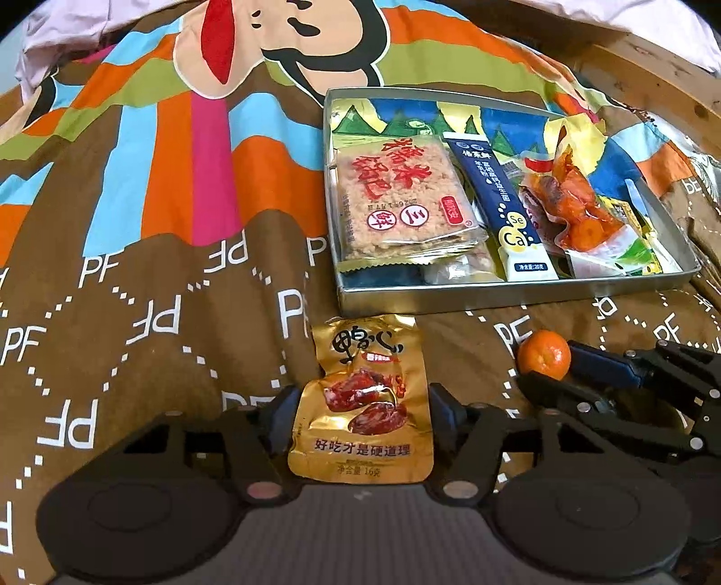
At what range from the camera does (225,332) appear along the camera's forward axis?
0.165 meters

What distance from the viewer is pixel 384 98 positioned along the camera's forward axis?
303mm

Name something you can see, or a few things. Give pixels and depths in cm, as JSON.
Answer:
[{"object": "rice cracker pack", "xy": [405, 198], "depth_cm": 18.9}, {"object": "dark blue stick pack", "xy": [500, 198], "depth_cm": 23.1}, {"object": "metal tray", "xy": [495, 299], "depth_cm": 19.4}, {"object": "mandarin", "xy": [544, 358], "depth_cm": 17.2}, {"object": "red meat pouch", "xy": [576, 211], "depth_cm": 20.2}, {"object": "gold snack packet", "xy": [365, 405], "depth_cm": 13.9}]

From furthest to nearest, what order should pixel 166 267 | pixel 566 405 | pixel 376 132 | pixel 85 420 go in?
pixel 376 132 > pixel 166 267 > pixel 566 405 > pixel 85 420

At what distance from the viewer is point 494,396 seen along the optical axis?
0.170 m

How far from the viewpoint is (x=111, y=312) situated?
0.147 m

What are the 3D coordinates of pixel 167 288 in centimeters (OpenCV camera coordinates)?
(-10.7, -1.3, 16.1)

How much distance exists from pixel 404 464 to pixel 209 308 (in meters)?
0.130

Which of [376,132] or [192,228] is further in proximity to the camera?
[376,132]

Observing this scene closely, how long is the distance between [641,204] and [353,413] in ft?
1.227

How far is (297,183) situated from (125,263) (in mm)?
136

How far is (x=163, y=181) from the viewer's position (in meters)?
0.217

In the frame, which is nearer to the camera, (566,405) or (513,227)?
(566,405)

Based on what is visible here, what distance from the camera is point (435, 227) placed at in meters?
0.176

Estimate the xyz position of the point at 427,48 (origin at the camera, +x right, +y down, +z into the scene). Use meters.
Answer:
(0.084, -0.345, 0.330)

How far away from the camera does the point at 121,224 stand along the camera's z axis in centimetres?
18.2

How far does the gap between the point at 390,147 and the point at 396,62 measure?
0.766ft

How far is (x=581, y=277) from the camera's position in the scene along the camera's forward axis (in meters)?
0.198
